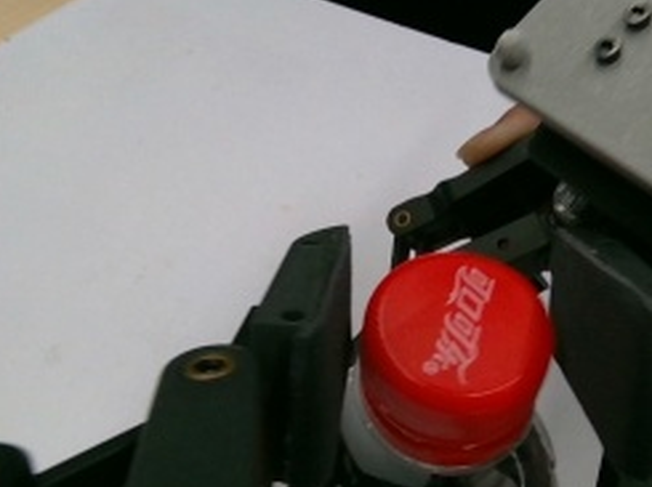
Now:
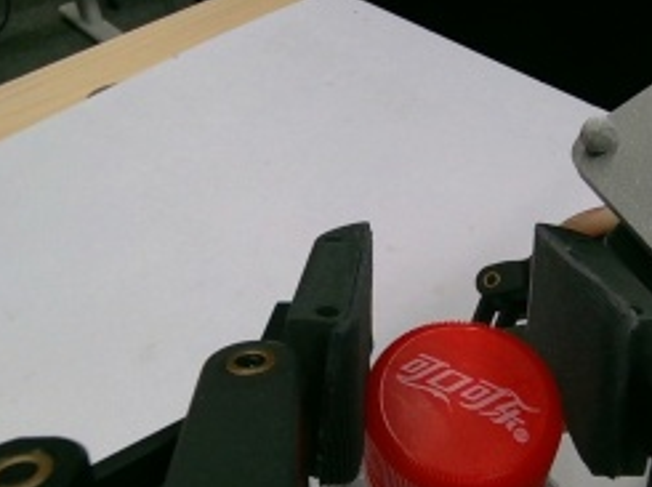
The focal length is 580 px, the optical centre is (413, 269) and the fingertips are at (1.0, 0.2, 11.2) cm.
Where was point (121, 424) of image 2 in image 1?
[39, 431]
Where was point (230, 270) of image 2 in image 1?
[123, 257]
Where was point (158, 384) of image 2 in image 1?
[72, 384]
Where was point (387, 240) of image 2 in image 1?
[281, 201]
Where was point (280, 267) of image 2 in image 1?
[177, 246]
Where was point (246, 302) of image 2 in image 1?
[148, 285]
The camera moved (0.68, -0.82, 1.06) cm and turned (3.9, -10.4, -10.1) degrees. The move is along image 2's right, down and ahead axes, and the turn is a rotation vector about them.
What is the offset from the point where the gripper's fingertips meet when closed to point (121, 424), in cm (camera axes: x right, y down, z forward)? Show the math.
Match in image 1: (39, 431)
Lens distortion: small
Without the rotation = (39, 431) rotated by (-3.9, 10.4, 10.1) degrees = (145, 402)
Disparity in x = 145 - 121 = 24 px
Pixels from centre = 145 - 413 = -268 px
Depth = (focal length · move right - pixels from centre · move ahead) / disparity = (580 · 0.68 - (-268) · 1.06) / 24 = (394.4 - (-284.08)) / 24 = 678.48 / 24 = 28.3 cm
Right of the camera = (x - centre x) · depth / focal length = (121 - 413) · 28.3 / 580 = -14.2 cm
Down from the camera = (y - centre y) · depth / focal length = (424 - 269) · 28.3 / 580 = 7.6 cm
From the fingertips = (right, down, depth) - fingertips = (-14.2, 7.6, 28.3) - (1.0, 0.2, 11.2) = (-15.2, 7.4, 17.1) cm
If I closed now, would that point be between the fingertips? no
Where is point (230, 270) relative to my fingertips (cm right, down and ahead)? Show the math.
Match in image 1: (123, 257)
Lens distortion: small, but there's too little parallax to triangulate reliably
Depth ≈ 35.1 cm
Right of the camera = (x - centre x) · depth / focal length = (230 - 413) · 35.1 / 580 = -11.1 cm
Down from the camera = (y - centre y) · depth / focal length = (270 - 269) · 35.1 / 580 = 0.1 cm
From the fingertips = (right, down, depth) - fingertips = (-11.1, 0.1, 35.1) - (1.0, 0.2, 11.2) = (-12.1, -0.1, 23.9) cm
If I closed now, would that point be between the fingertips? no
